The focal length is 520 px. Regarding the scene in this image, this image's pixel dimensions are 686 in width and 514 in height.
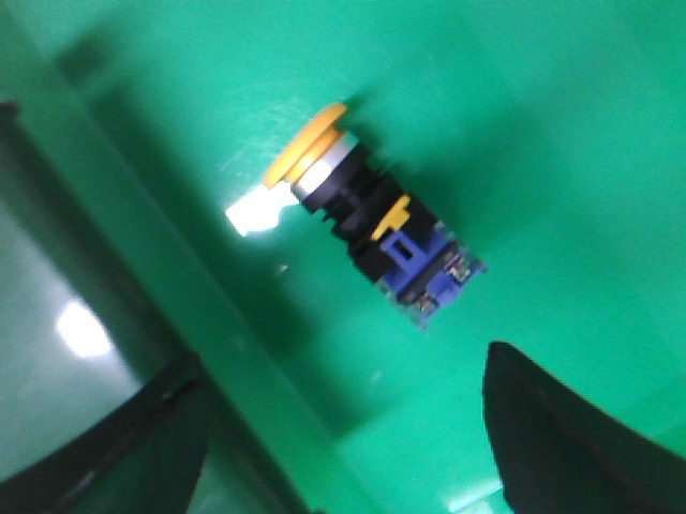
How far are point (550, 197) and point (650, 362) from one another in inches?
2.84

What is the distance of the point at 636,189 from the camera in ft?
0.605

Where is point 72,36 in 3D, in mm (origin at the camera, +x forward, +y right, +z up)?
(174, -90, 69)

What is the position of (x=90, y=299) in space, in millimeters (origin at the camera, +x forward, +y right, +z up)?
(141, -68, -14)

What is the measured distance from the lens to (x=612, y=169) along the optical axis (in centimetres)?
18.4

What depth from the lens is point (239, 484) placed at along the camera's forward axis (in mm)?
150

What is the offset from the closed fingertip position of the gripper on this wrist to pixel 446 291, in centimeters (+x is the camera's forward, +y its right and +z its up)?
(4.4, 3.0, 1.8)

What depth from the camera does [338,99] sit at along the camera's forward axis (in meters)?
0.178

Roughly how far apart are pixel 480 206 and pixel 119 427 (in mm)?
137

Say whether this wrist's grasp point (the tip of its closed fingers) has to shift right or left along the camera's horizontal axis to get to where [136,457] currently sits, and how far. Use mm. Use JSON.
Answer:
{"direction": "left", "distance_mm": 32}

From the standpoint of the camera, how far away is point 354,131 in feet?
0.589

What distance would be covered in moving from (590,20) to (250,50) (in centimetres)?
11.3

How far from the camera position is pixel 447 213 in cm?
18.5

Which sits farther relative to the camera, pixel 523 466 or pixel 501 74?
pixel 501 74

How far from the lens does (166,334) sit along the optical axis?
155mm

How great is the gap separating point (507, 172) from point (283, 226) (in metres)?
0.080

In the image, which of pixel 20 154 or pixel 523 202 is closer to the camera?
pixel 20 154

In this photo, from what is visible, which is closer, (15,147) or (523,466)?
(523,466)

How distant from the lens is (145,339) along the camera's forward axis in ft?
0.485

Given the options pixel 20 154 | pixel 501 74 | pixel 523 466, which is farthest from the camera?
pixel 501 74

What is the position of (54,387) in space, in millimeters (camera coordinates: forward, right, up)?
(135, -75, -36)

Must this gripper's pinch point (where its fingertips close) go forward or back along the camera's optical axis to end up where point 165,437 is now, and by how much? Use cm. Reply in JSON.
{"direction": "back", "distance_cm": 2.7}

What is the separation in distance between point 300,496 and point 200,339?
58mm

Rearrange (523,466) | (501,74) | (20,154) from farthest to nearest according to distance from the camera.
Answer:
1. (501,74)
2. (20,154)
3. (523,466)

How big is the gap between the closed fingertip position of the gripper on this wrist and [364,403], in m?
0.082

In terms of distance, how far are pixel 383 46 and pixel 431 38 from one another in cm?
1.6

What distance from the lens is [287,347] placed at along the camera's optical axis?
0.629 feet
